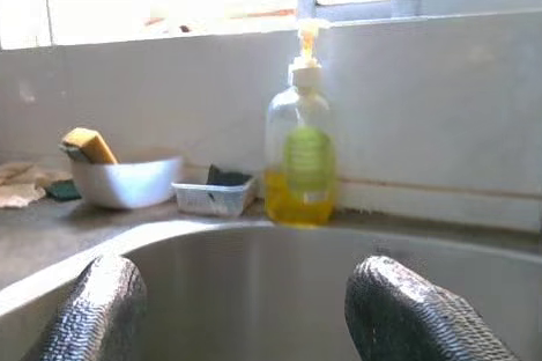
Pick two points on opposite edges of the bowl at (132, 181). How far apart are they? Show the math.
Actual size ≈ 11.3 cm
Opposite edges: (76, 185), (178, 178)
Apparent size = √((178 - 76)² + (185 - 178)²) = 102 px
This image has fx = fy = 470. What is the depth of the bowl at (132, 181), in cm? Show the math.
Depth = focal length · actual size / apparent size = 470 · 11.3 / 102 = 52.1 cm
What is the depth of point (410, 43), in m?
0.42
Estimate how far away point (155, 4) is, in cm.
75.6
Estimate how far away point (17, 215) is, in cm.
50.8
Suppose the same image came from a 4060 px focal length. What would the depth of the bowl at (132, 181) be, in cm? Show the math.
Depth = focal length · actual size / apparent size = 4060 · 11.3 / 102 = 449.8 cm
